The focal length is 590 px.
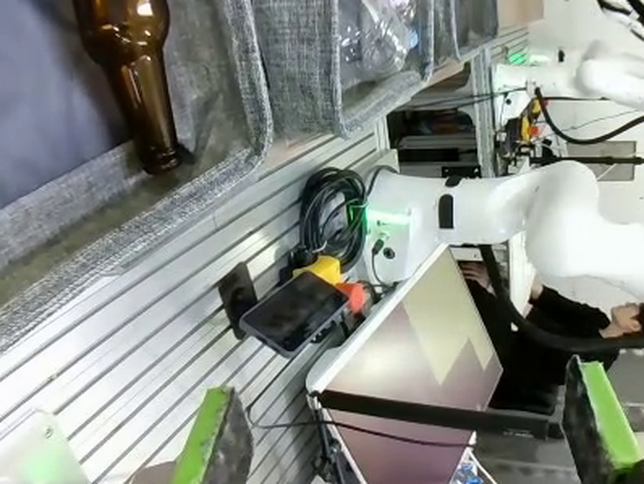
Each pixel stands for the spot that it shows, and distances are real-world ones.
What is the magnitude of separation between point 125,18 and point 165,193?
107mm

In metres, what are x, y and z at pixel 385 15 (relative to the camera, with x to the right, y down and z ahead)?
(0.063, -0.237, 0.580)

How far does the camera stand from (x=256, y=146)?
37.5cm

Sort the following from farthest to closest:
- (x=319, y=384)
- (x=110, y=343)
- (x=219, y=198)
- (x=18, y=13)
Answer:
(x=319, y=384) → (x=110, y=343) → (x=219, y=198) → (x=18, y=13)

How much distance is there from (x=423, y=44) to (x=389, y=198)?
0.37 meters

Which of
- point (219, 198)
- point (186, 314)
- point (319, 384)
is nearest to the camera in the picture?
point (219, 198)

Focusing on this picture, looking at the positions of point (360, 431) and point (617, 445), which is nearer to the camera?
point (617, 445)

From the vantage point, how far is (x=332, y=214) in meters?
0.89

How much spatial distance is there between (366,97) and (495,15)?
1.720 feet

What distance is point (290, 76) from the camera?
1.380 ft

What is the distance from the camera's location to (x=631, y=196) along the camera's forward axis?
325.3cm

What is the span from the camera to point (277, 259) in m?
0.81

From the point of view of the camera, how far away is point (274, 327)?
0.64m

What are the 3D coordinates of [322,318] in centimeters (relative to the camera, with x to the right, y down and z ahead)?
(0.0, 8.8, 67.6)

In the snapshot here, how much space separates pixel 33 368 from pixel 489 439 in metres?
3.47

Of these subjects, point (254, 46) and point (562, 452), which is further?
point (562, 452)

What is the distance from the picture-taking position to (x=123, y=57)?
0.31 m

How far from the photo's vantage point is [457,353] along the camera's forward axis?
1179mm

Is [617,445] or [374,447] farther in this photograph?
[374,447]

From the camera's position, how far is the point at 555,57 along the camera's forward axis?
248.4cm

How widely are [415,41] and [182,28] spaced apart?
1.151 ft

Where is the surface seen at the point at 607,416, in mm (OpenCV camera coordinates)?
(57, 36, 105)

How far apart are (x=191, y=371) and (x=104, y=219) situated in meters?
0.36
